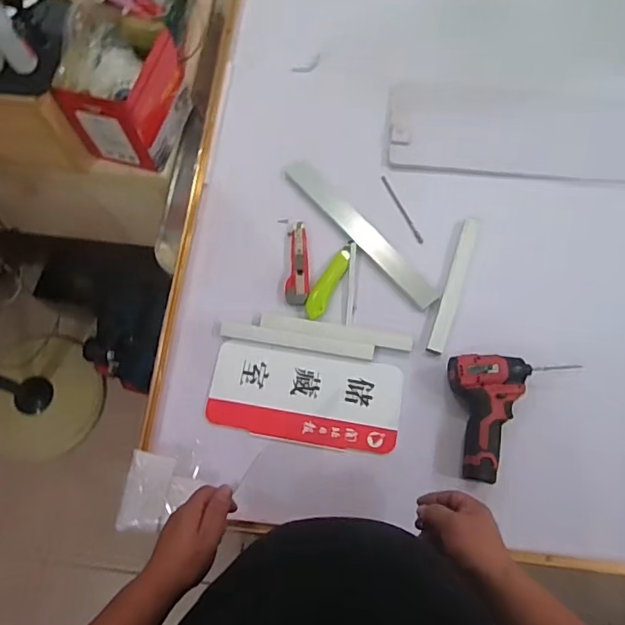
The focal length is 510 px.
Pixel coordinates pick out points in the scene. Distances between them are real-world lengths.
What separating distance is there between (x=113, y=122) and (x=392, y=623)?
2.757 ft

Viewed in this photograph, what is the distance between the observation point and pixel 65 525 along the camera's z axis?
1.52 metres

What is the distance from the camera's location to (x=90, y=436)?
1623 mm

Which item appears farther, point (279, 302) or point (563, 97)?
point (563, 97)

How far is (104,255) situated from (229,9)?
74.9 cm

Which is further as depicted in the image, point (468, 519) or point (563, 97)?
point (563, 97)

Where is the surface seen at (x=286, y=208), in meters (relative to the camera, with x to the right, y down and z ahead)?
(-0.047, -0.186, 0.933)

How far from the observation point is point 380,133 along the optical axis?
39.14 inches

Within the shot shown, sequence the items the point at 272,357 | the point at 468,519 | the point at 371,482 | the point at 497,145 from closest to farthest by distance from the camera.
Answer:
1. the point at 468,519
2. the point at 371,482
3. the point at 272,357
4. the point at 497,145

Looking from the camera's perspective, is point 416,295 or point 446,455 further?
point 416,295

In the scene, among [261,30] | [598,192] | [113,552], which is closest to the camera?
[598,192]

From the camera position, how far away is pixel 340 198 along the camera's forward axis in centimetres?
94.7

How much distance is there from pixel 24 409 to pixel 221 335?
3.681 feet

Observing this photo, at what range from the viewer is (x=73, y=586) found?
1.46 m

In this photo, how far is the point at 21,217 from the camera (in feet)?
3.98

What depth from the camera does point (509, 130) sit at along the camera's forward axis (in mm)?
1220

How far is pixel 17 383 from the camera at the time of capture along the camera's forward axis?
5.292ft

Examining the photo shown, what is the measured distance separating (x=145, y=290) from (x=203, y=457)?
0.87 m

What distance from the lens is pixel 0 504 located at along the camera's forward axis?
1.58m

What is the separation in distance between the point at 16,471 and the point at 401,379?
54.32 inches

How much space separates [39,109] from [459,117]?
2.956ft

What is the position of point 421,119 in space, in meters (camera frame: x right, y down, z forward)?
(0.265, -0.469, 1.273)

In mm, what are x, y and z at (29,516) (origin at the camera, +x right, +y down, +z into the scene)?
(-875, 632, 1552)
